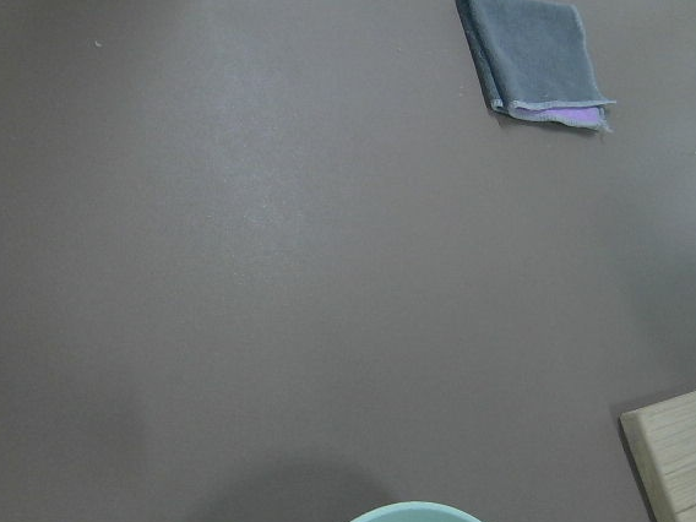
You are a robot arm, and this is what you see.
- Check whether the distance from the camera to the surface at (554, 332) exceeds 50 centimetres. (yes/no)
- no
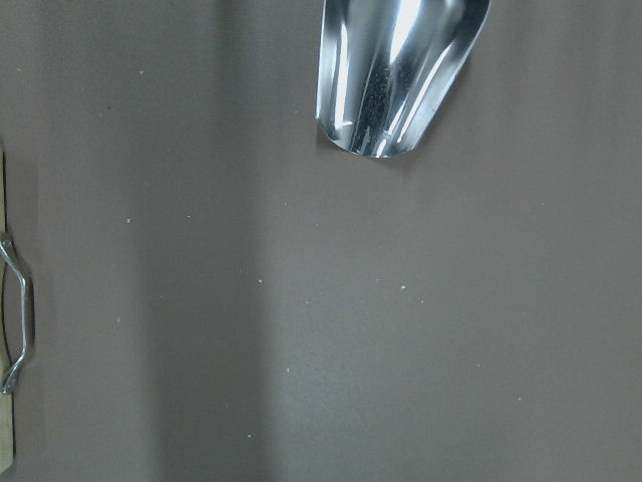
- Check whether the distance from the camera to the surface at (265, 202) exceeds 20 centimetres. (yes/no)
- yes
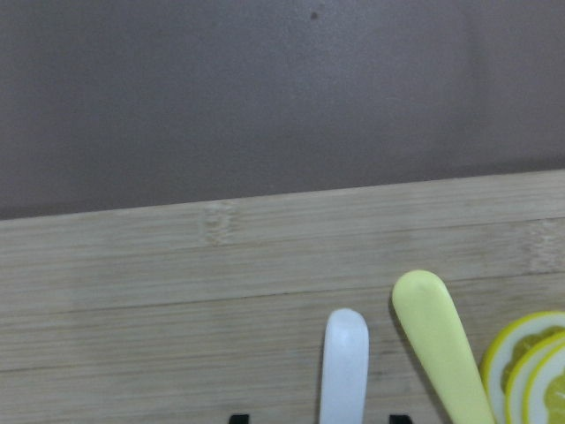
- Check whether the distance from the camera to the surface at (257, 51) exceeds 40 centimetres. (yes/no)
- no
